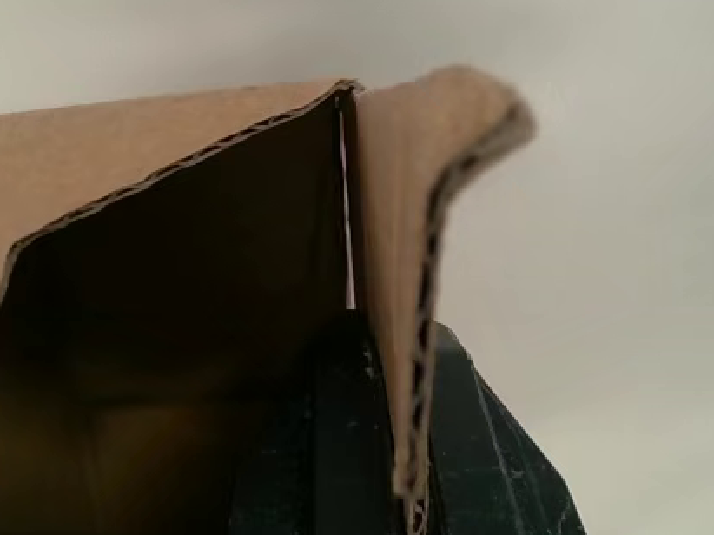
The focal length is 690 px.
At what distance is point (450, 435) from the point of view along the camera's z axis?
0.067 meters

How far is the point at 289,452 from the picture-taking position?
68 millimetres

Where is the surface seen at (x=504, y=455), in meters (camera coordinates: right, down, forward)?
(0.014, 0.018, 0.067)

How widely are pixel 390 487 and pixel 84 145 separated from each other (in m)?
0.045

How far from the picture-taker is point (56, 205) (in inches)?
2.48

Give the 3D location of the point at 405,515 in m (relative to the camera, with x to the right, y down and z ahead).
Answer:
(0.004, 0.022, 0.062)

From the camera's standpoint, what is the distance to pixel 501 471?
6.4cm

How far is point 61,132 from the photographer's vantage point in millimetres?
70

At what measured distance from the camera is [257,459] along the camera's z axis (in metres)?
0.067

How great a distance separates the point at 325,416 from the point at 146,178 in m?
0.030

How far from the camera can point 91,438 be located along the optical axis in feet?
0.409

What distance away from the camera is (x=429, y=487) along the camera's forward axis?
0.063 m

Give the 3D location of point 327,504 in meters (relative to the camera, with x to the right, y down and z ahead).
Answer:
(-0.003, 0.021, 0.061)

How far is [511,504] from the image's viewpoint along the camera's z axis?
62mm
